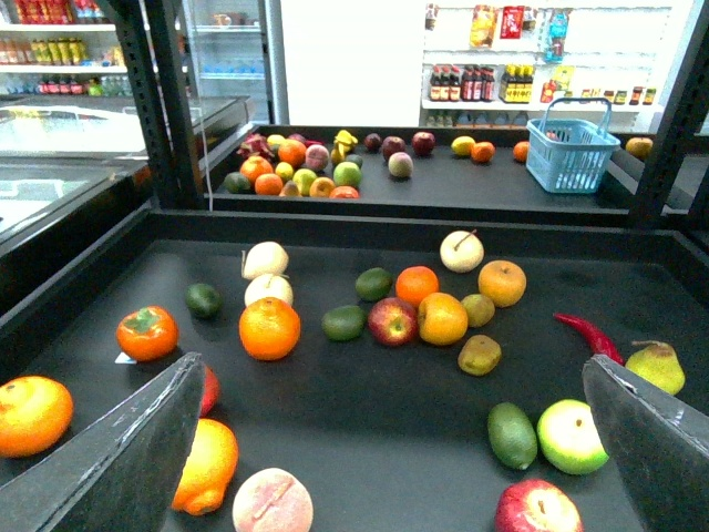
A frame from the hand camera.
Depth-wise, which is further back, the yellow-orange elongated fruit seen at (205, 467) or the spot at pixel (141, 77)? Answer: the spot at pixel (141, 77)
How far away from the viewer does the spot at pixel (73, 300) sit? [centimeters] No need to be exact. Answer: about 80 cm
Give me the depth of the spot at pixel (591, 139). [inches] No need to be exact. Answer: about 56 in
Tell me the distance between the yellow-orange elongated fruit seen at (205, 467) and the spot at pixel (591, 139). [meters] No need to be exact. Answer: about 1.47 m
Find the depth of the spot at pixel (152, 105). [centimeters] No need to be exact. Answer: about 90 cm
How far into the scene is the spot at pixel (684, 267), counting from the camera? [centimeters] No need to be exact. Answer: about 89 cm
